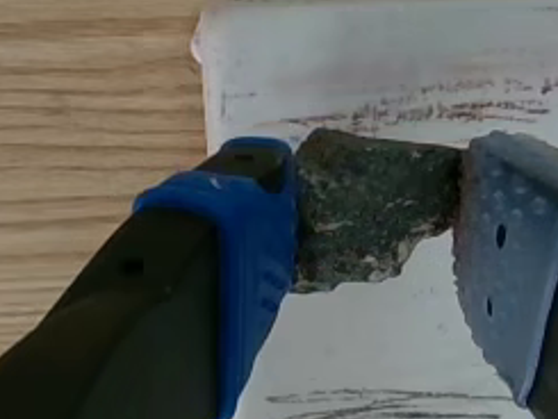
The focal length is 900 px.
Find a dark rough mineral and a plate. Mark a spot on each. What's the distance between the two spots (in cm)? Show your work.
Dark rough mineral: pixel (363, 208), depth ≈ 13.4 cm
Plate: pixel (404, 388), depth ≈ 14.4 cm
Difference across the image ≈ 3.0 cm
Depth difference = 14.4 - 13.4 = 1.0 cm
Distance = √(difference across the image² + depth difference²) = √(3.0² + 1.0²) = 3.2 cm
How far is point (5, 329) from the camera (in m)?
0.152
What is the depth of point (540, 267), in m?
0.110
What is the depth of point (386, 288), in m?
0.136
